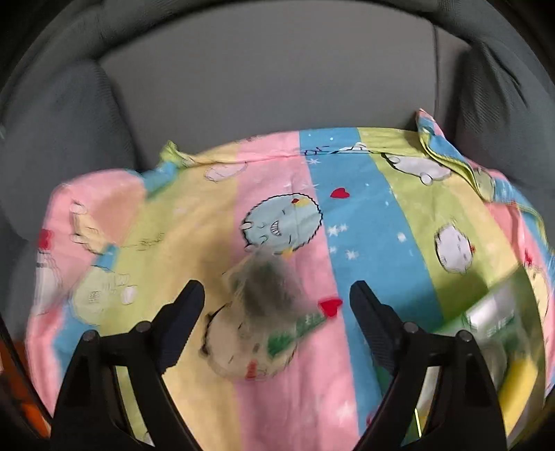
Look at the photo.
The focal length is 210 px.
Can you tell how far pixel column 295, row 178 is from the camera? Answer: 31.6 cm
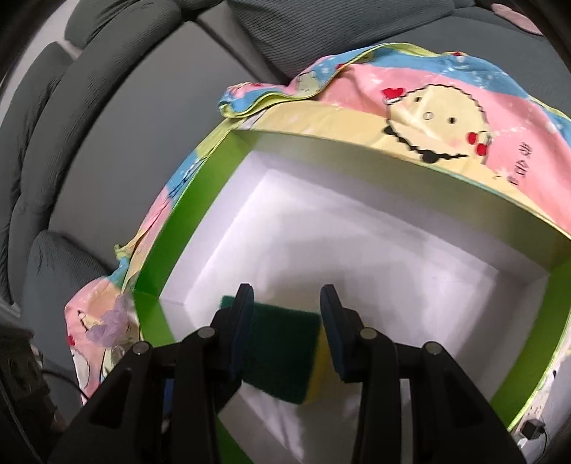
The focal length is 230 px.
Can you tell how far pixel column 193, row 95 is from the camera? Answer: 43.7 cm
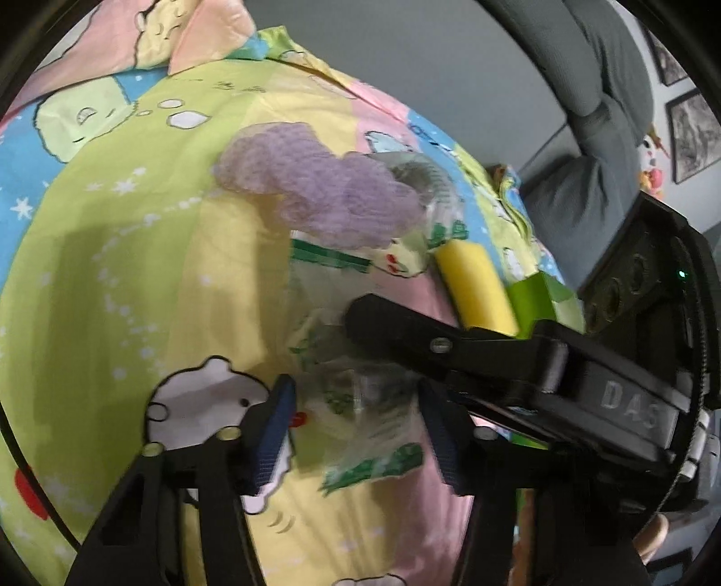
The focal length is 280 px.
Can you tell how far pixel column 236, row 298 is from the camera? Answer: 12.9 cm
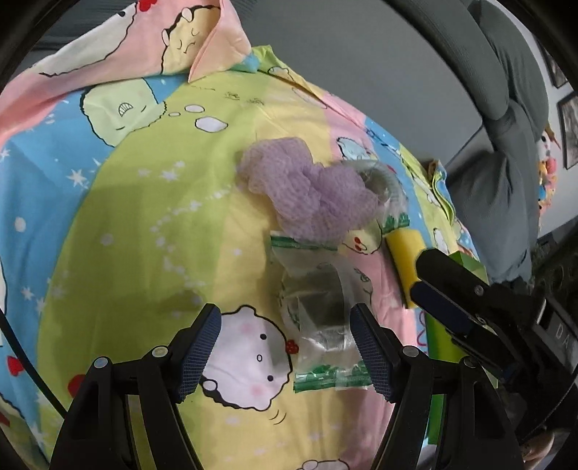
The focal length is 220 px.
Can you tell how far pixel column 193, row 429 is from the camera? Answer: 8.6 cm
